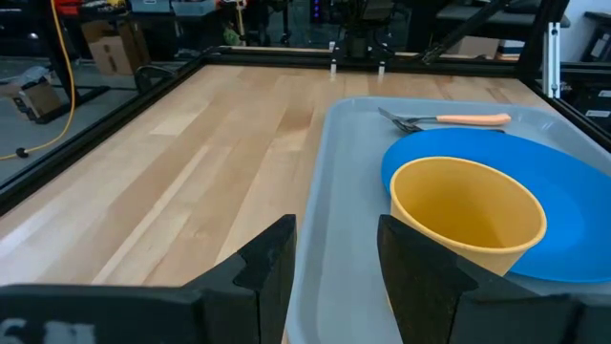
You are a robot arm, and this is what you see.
**If I'm looking through this camera, how far away is the spot at pixel [250, 219]? I need it in mm. A rough figure will do.**
306

**Compared with the spot at pixel [557, 200], is the cup at [467, 215] farther from the camera?**
nope

**Which lies at a shorter distance from the camera: the spot at pixel [133, 227] or the spot at pixel [93, 95]?**
spot at pixel [133, 227]

